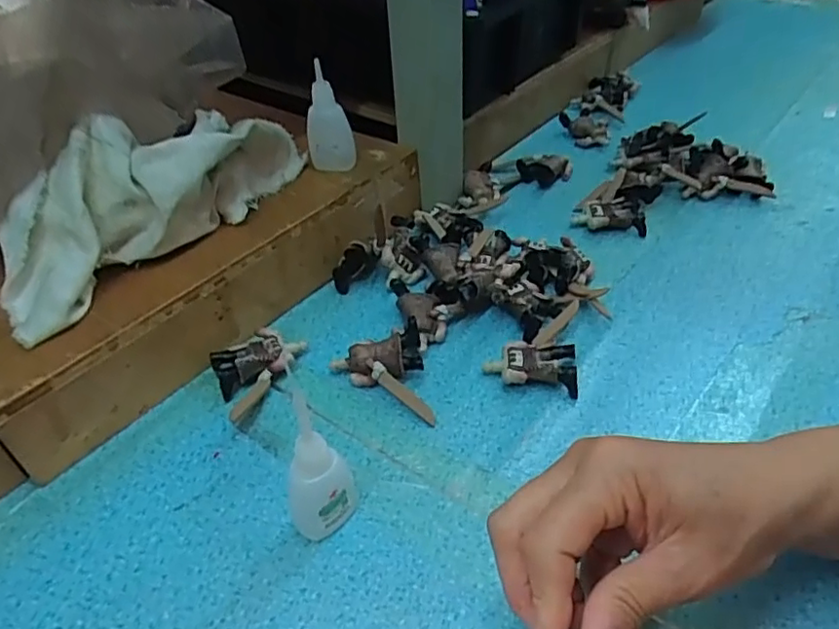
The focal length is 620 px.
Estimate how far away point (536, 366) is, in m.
0.385
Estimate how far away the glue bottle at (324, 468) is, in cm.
29.3
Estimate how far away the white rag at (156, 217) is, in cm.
40.1
